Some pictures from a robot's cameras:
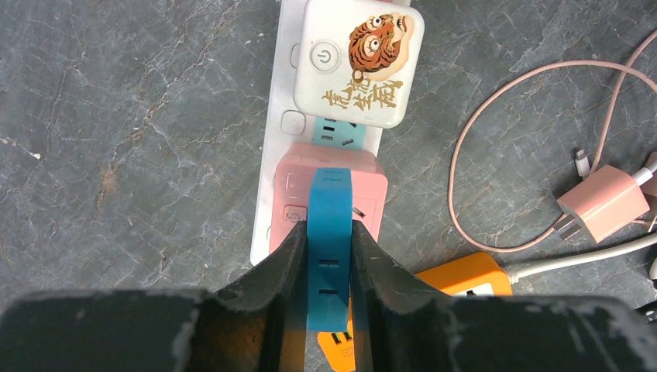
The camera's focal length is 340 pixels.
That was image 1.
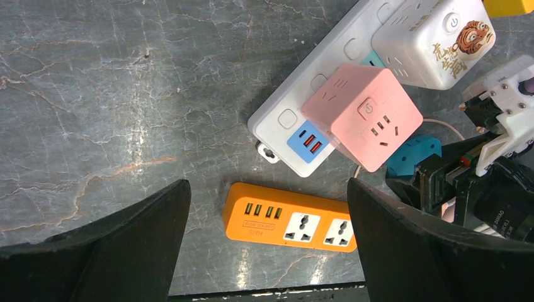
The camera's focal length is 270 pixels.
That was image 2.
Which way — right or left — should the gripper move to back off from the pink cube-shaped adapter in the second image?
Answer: left
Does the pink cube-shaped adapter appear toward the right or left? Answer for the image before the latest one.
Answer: right
